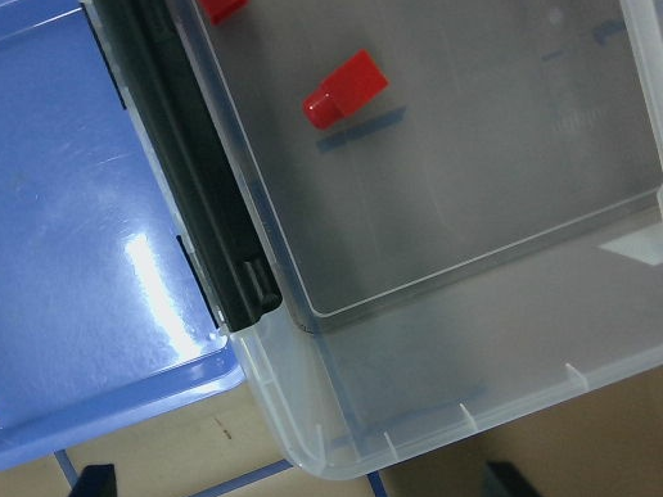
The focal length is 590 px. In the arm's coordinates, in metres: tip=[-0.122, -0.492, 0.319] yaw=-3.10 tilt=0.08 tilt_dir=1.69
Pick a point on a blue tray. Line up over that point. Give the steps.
Blue tray: pixel (8, 229)
Going straight down, the gripper lands at: (277, 312)
Gap right in the image ≈ -0.204 m
Gap up in the image ≈ 0.024 m
Image right, in the arm's axes = (cos(yaw), sin(yaw)) = (cos(-3.10), sin(-3.10)) = (-0.999, -0.042)
Image up, in the arm's axes = (-sin(yaw), cos(yaw)) = (0.042, -0.999)
Move = gap right × image right + gap up × image up = -0.204 × (-0.999, -0.042) + 0.024 × (0.042, -0.999) = (0.205, -0.015) m
Goal = tip + move = (-0.122, -0.492) + (0.205, -0.015) = (0.083, -0.507) m
Length of the move = √(0.205² + (-0.015)²) = 0.206 m
Lined up to begin with (within 0.02 m)? 0.206 ≥ 0.02, so no
